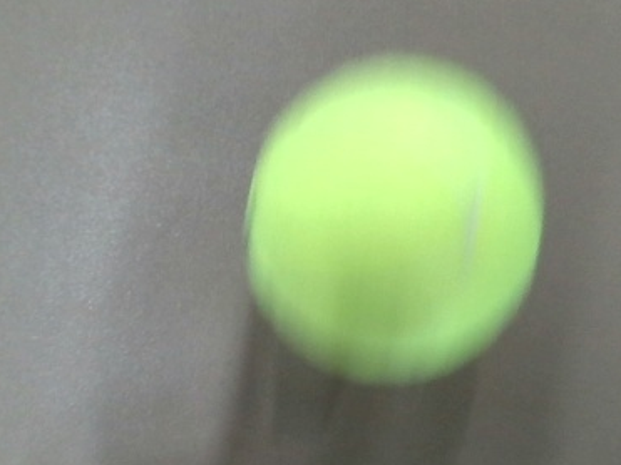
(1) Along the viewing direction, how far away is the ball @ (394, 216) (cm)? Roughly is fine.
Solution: 14
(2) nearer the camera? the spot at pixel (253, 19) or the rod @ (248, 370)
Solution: Not in view.
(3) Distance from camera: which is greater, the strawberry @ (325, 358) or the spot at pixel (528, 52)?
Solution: Can't see any strawberry.
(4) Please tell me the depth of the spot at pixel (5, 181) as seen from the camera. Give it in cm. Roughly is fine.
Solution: 16
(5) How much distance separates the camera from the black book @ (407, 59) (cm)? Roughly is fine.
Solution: Black book not visible.
